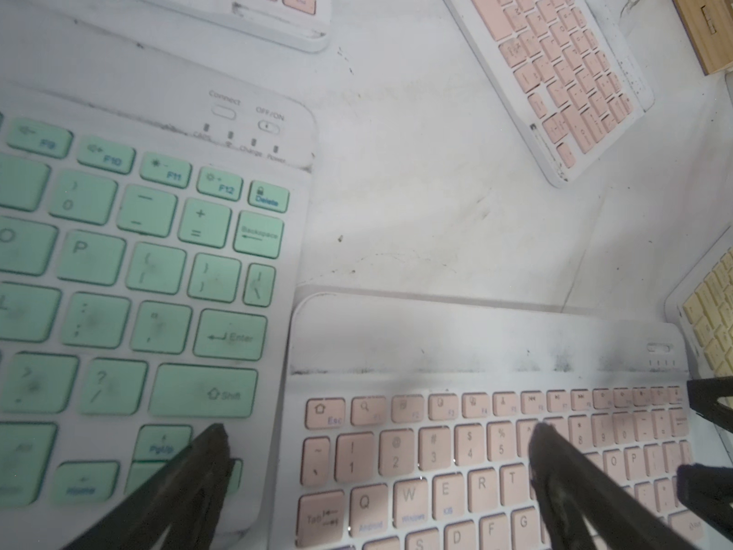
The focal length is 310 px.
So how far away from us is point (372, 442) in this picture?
Approx. 11.8 centimeters.
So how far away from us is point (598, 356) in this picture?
Approx. 16.6 centimeters.
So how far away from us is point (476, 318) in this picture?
Approx. 14.3 centimeters.
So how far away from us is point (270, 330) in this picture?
Approx. 11.2 centimeters.
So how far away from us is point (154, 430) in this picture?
Approx. 9.6 centimeters.
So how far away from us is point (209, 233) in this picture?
Approx. 10.9 centimeters.
